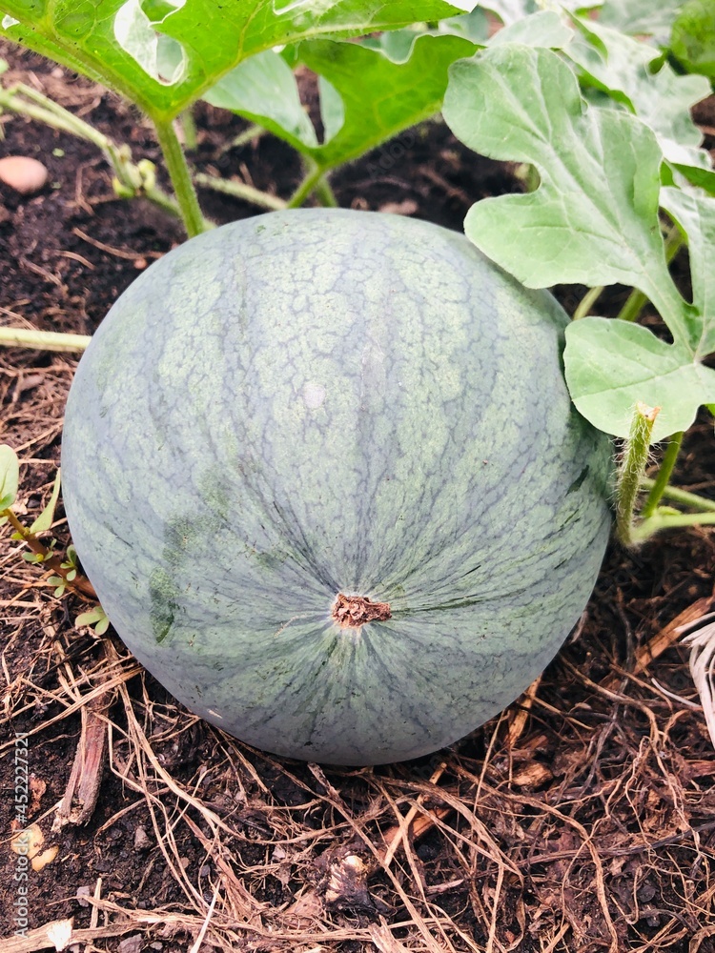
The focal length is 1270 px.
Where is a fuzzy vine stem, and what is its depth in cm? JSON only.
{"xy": [633, 472], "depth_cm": 44.6}
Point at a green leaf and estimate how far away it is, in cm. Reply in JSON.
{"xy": [572, 172], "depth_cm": 47.5}
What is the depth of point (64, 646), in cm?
49.1
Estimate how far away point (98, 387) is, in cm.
43.7
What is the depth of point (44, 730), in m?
0.476
